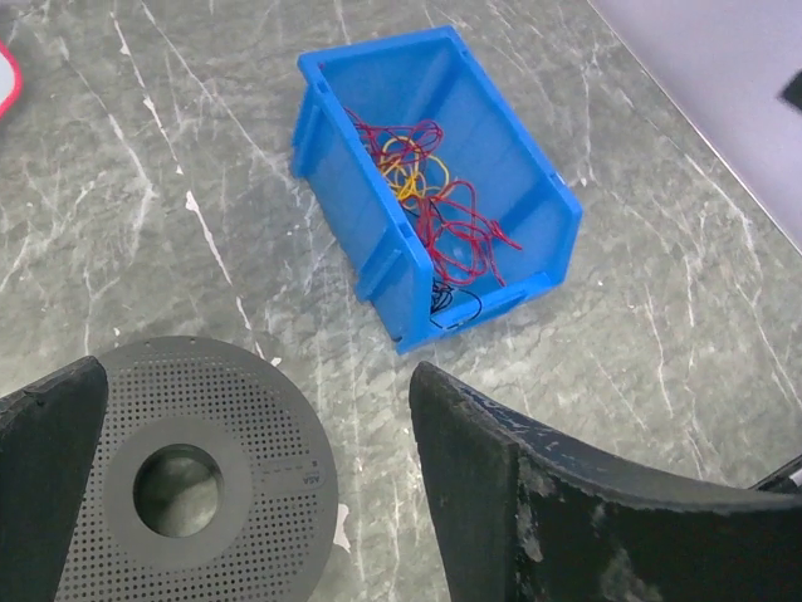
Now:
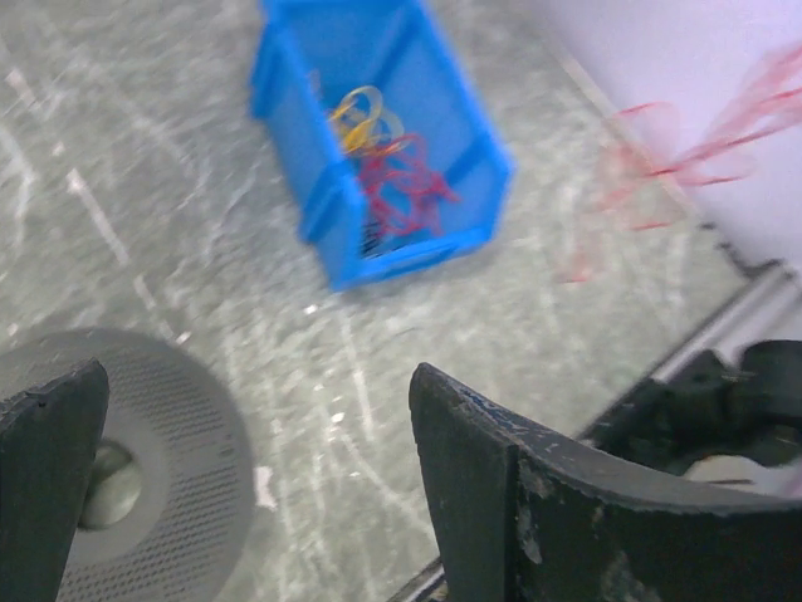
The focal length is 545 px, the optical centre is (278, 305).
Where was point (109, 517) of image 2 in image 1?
[184, 529]
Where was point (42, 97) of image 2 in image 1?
[170, 122]
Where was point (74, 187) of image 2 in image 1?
[189, 207]
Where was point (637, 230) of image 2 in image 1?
[772, 312]
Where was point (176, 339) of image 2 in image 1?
[269, 362]
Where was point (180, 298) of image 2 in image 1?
[276, 322]
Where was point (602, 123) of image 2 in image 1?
[734, 195]
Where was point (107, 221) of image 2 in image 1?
[214, 242]
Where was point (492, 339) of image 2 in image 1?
[596, 407]
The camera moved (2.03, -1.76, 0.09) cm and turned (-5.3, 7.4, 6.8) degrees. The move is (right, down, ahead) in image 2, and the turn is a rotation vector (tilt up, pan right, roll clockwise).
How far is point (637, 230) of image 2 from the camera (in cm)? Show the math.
Match in image 1: (772, 312)
Lens distortion: small
Corrected for the turn = (772, 312) rotated by (5.3, -7.4, -6.8) degrees = (655, 214)
Parallax in x = 655 − 637 = 18 px
Pixels from centre = 655 − 278 = 377 px
Depth = (focal length × move right − pixels from centre × move ahead) / parallax = (545 × 2.03 − 377 × 0.09) / 18 = (1106.35 − 33.93) / 18 = 1072.42 / 18 = 59.6 cm
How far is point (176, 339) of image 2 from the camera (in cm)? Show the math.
Match in image 1: (269, 362)
Lens distortion: small
Corrected for the turn = (269, 362) rotated by (5.3, -7.4, -6.8) degrees = (202, 317)
Parallax in x = 202 − 176 = 26 px
Pixels from centre = 202 − 278 = -76 px
Depth = (focal length × move right − pixels from centre × move ahead) / parallax = (545 × 2.03 − (-76) × 0.09) / 26 = (1106.35 − (-6.84)) / 26 = 1113.19 / 26 = 42.8 cm
